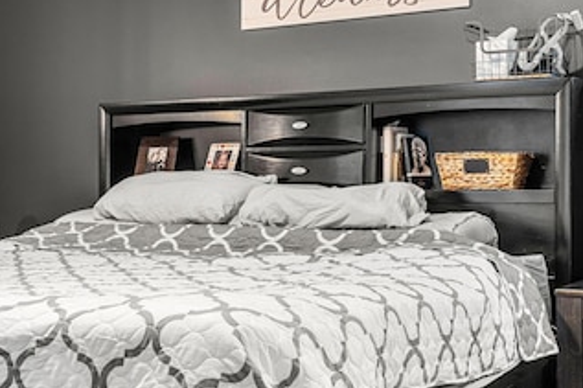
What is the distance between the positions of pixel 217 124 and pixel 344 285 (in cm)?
213

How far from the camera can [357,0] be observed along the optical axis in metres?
4.12

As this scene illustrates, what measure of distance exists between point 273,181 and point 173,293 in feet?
5.99

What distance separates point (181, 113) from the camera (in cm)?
426

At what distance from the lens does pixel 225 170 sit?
415 cm

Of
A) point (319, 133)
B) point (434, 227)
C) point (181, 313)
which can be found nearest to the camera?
point (181, 313)

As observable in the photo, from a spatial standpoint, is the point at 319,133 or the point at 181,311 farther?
the point at 319,133

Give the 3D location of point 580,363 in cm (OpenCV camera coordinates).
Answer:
(86, 51, 311)

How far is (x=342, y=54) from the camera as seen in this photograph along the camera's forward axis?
4169mm

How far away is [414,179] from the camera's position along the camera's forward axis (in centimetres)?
383

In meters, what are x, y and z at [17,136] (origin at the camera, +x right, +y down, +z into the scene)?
(-1.38, -0.29, 5.01)

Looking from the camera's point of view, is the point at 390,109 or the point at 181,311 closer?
the point at 181,311

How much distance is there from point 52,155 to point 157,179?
1.17 m

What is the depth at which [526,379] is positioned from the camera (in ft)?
9.83

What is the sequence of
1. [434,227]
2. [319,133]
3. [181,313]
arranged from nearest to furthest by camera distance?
1. [181,313]
2. [434,227]
3. [319,133]

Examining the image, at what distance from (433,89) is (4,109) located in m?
2.41

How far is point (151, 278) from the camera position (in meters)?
2.63

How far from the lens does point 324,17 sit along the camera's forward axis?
4.20m

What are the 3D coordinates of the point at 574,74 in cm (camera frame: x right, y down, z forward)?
(99, -42, 365)

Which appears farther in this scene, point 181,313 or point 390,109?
point 390,109

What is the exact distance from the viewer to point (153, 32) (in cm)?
462

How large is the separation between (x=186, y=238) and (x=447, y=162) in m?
0.97

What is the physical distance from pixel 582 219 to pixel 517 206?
0.71 feet
